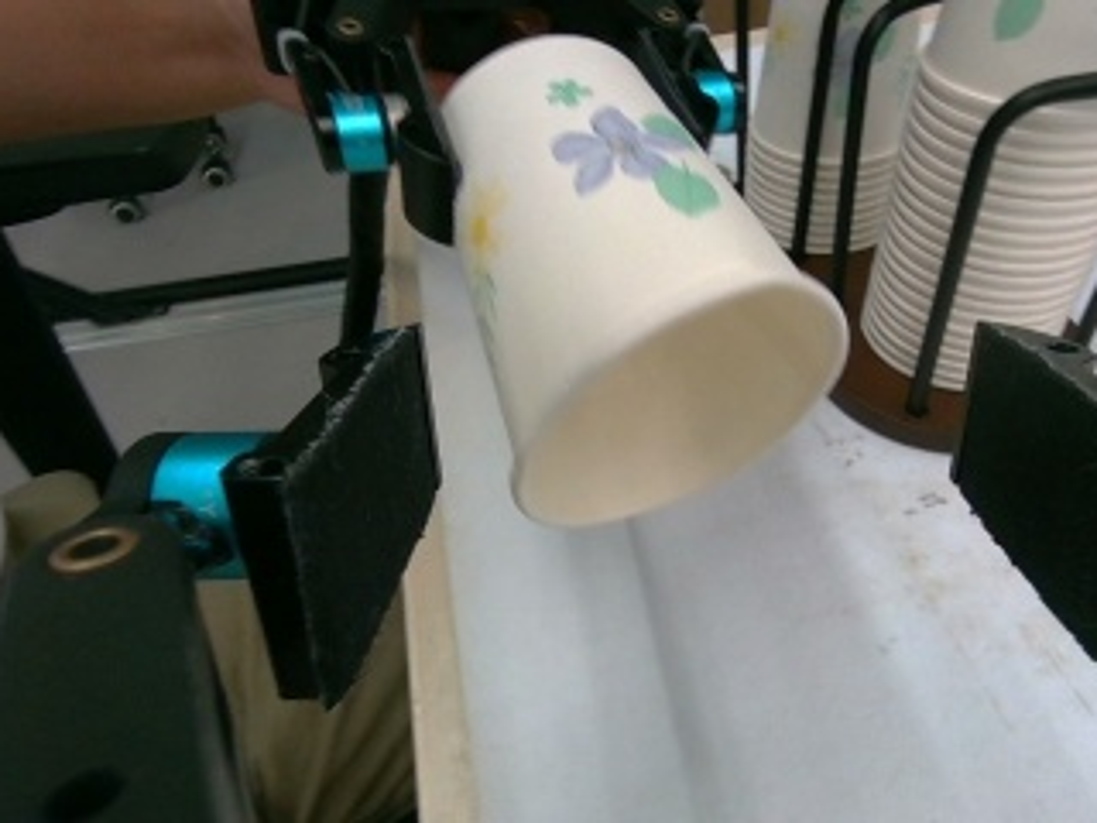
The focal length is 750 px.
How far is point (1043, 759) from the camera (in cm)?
19.3
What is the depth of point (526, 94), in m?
0.143
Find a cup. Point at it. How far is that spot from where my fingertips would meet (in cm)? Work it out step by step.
Where the fingertips would meet: at (695, 454), depth ≈ 11.2 cm
Cup: at (615, 282), depth ≈ 11.5 cm
Ahead = object depth - fingertip depth = 11.5 - 11.2 = 0.3 cm
Right of the fingertips ≈ -1.2 cm
Down from the fingertips ≈ -2.6 cm
Straight-line distance = sqrt(ahead^2 + right^2 + down^2) = sqrt(0.3^2 + (-1.2)^2 + (-2.6)^2) = 2.9 cm
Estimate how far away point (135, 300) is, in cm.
147.8
